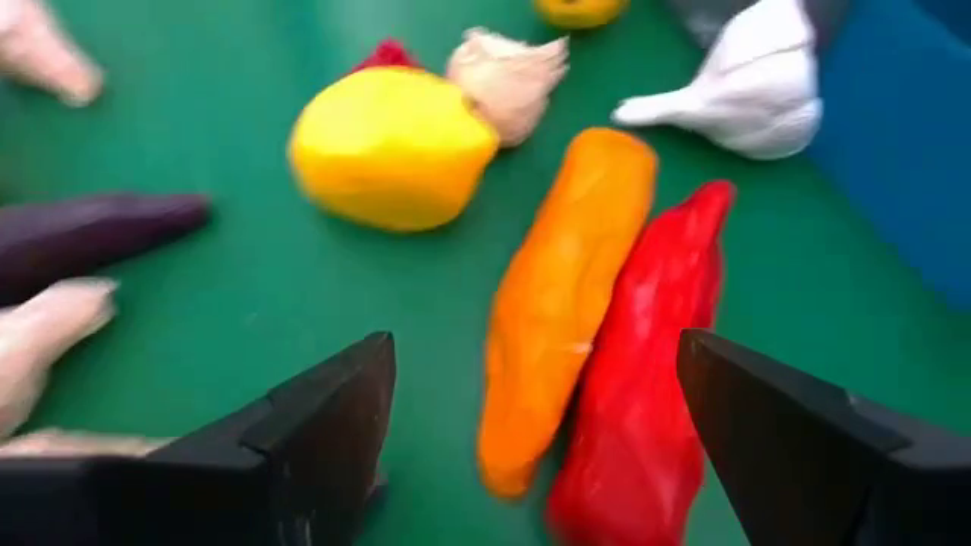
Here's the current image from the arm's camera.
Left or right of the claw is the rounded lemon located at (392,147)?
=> left
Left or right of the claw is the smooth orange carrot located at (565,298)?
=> right
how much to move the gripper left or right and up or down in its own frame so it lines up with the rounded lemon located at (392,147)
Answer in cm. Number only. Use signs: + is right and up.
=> -4.0, 3.8
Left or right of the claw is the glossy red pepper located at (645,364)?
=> right
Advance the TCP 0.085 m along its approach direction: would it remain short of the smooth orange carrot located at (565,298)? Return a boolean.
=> false
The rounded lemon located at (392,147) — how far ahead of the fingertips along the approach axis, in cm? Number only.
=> 6.4
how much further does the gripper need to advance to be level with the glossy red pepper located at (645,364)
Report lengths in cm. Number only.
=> 2.5
